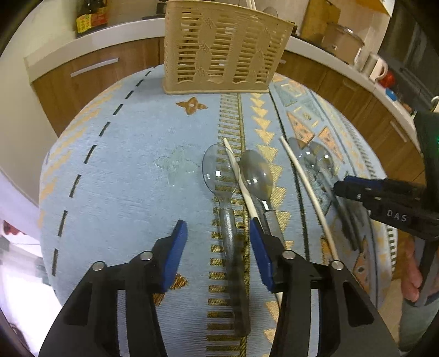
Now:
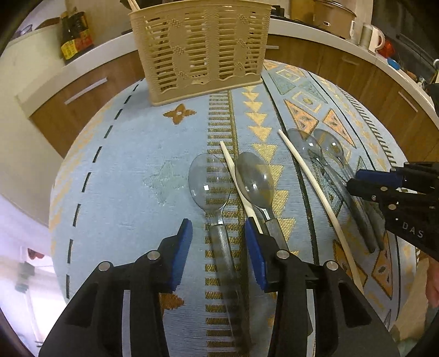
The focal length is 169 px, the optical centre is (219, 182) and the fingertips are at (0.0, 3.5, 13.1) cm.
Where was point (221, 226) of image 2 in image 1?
[229, 210]
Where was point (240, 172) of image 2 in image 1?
[244, 167]
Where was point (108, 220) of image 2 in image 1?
[111, 195]
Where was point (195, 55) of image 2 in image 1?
[217, 55]
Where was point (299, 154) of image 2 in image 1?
[296, 160]
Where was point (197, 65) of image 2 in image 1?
[216, 64]
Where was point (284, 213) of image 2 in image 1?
[281, 207]
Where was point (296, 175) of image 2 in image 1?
[293, 177]
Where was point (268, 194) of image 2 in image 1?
[268, 189]
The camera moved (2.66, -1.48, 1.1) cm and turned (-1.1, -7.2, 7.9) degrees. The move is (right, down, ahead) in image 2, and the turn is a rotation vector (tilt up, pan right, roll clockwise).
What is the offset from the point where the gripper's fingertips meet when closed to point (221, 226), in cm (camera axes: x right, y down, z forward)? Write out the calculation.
Same point in image 1: (229, 210)
Lens distortion: small
Without the rotation = (229, 210) rotated by (1.1, 7.2, -7.9) degrees = (254, 204)
Disparity in x = 254 - 221 = 33 px
Pixels from centre = 254 - 219 = 35 px
Depth = (focal length * move right - pixels from centre * move ahead) / disparity = (169 * 2.66 - 35 * 1.1) / 33 = (449.54 - 38.5) / 33 = 411.04 / 33 = 12.5 cm
Right of the camera = (x - centre x) * depth / focal length = (221 - 219) * 12.5 / 169 = 0.1 cm
Down from the camera = (y - centre y) * depth / focal length = (226 - 182) * 12.5 / 169 = 3.3 cm
From the fingertips = (right, down, depth) - fingertips = (0.1, 3.3, 12.5) - (0.0, 3.5, 13.1) = (0.1, -0.2, -0.6) cm
Would the fingertips close on that exact spot? yes
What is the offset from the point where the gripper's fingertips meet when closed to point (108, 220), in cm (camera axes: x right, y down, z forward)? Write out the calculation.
Same point in image 1: (111, 195)
Lens distortion: too large to triangulate
Depth ~ 13.1 cm
Right of the camera ~ -10.4 cm
Down from the camera ~ 3.6 cm
From the fingertips = (right, down, depth) - fingertips = (-10.4, 3.6, 13.1) - (0.0, 3.5, 13.1) = (-10.4, 0.1, 0.0) cm
Would the fingertips close on that exact spot? no
